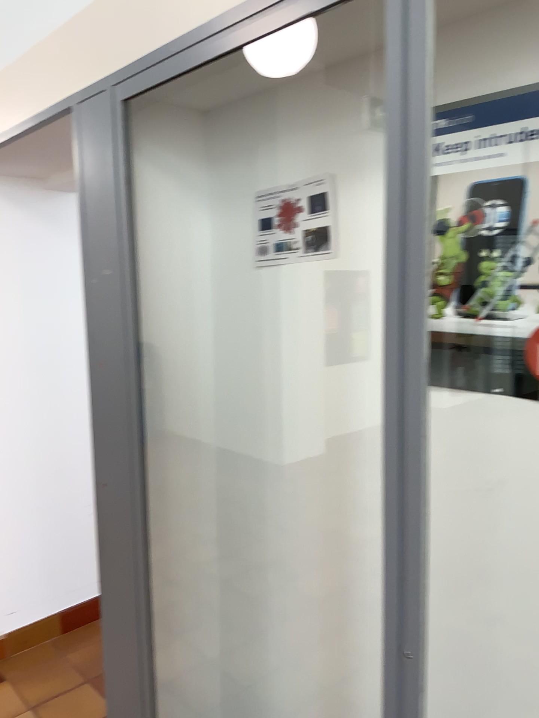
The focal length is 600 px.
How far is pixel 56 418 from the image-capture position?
9.24 feet

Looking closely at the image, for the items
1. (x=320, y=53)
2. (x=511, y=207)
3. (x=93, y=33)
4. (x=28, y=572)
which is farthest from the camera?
(x=28, y=572)

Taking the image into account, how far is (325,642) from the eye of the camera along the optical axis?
5.50 ft

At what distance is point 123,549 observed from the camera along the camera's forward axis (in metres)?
1.70

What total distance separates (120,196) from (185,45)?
0.43 m

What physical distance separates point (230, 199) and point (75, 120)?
49cm

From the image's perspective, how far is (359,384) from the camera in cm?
150

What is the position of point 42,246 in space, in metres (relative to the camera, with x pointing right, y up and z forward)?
(-1.02, 0.47, 2.70)

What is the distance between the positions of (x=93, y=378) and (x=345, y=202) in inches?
32.8

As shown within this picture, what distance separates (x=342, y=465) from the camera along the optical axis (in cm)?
158

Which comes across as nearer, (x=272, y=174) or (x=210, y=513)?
(x=272, y=174)

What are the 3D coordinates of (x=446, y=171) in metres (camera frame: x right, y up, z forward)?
(0.38, 0.38, 1.26)

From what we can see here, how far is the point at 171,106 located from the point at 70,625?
246 cm

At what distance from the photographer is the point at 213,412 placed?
74.9 inches

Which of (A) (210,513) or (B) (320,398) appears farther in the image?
(A) (210,513)

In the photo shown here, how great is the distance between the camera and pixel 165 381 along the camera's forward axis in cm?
177

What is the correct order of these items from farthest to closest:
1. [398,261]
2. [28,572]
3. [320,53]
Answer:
[28,572], [320,53], [398,261]

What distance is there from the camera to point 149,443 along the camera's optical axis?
5.73 feet

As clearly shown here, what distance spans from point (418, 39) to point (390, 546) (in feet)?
2.55

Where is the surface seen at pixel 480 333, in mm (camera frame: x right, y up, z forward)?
(439, 36, 1239)

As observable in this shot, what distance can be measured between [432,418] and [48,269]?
6.62ft

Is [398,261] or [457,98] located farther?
[457,98]

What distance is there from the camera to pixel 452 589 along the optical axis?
135 centimetres
